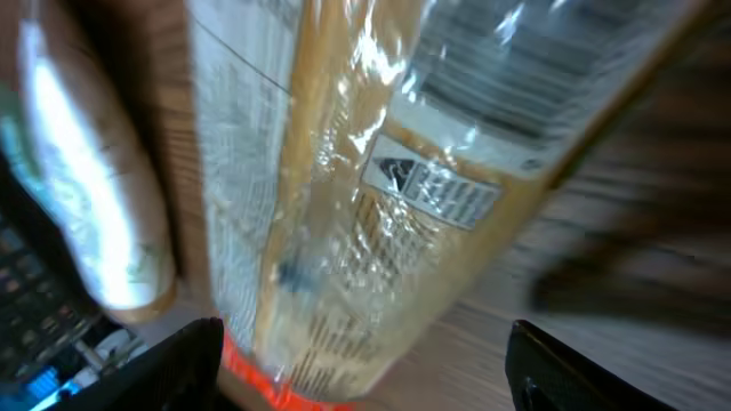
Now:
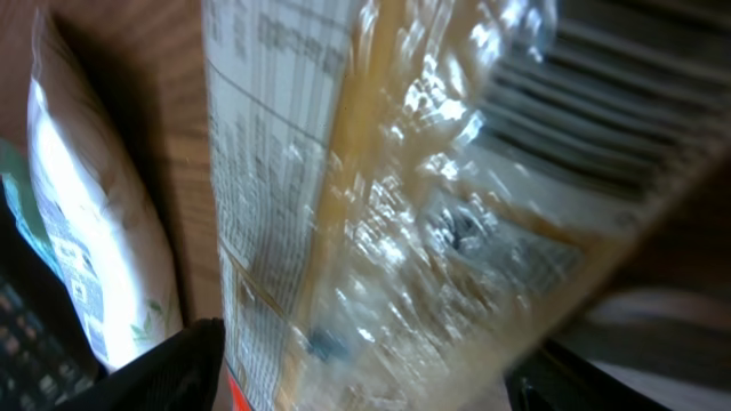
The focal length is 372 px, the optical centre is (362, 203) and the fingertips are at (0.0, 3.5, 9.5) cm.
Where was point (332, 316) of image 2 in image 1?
[299, 251]
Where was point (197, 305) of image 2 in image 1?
[188, 253]
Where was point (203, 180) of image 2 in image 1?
[189, 129]
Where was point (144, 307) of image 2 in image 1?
[138, 250]
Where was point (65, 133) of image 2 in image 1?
[61, 76]
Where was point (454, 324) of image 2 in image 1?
[401, 258]
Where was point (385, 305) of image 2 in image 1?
[343, 241]
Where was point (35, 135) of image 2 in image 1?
[31, 77]
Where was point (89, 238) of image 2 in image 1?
[86, 181]
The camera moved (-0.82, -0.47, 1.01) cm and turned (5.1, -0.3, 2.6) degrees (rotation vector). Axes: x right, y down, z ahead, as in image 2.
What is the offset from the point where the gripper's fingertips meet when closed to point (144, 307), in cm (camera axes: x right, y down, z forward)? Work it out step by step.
In image 1: (138, 250)
Lens distortion: small, but the shift is too small to rely on once the turn is undone
Depth by eye ≈ 18.7 cm
Right of the camera ≈ -11.1 cm
Down from the camera ≈ 5.3 cm
From the fingertips = (right, down, depth) − fingertips = (-11.1, 5.3, 18.7) − (0.0, 3.5, 9.5) = (-11.1, 1.8, 9.2) cm
Between the fingers? no
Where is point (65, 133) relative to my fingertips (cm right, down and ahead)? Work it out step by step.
In image 1: (61, 76)
Lens distortion: small
With the camera's turn undone = (61, 76) rotated by (-5.1, 0.3, -2.6) degrees = (67, 126)
Shift in y = 126 − 133 = -7 px, too small to triangulate
Depth by eye ≈ 13.0 cm
Right of the camera = (x − centre x) × depth ÷ focal length = (65 − 362) × 13.0 ÷ 372 = -10.4 cm
Down from the camera = (y − centre y) × depth ÷ focal length = (133 − 203) × 13.0 ÷ 372 = -2.4 cm
From the fingertips = (right, down, depth) − fingertips = (-10.4, -2.4, 13.0) − (0.0, 3.5, 9.5) = (-10.4, -5.9, 3.5) cm
Between the fingers? no
